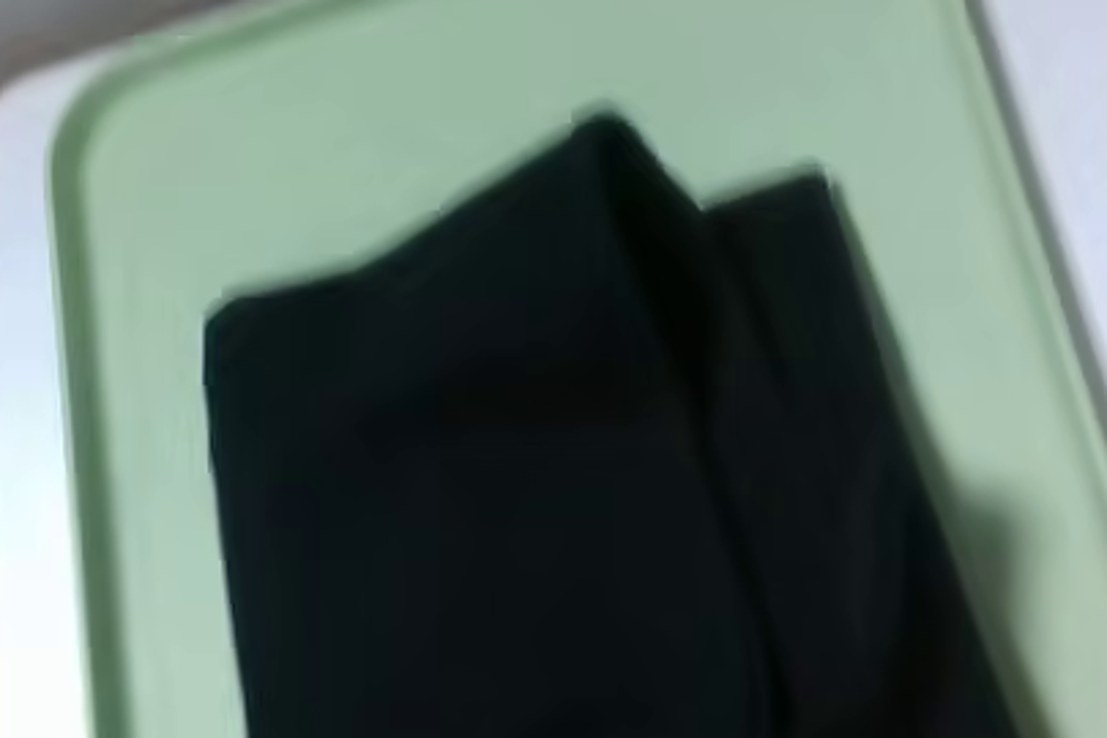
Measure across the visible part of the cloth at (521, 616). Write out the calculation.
Actual span ≈ 16.8 cm
Endpoints: (242, 669), (940, 539)
Span in the image = √((940 − 242)² + (669 − 539)²) = 710 px
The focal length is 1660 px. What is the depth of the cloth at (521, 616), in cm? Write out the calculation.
Distance = focal length × actual span ÷ span in the image = 1660 × 16.8 ÷ 710 = 39.3 cm
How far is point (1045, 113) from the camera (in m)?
0.42
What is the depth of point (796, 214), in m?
0.42
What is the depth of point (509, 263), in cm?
40.7
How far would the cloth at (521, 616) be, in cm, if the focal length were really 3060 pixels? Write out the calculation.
Distance = focal length × actual span ÷ span in the image = 3060 × 16.8 ÷ 710 = 72.4 cm
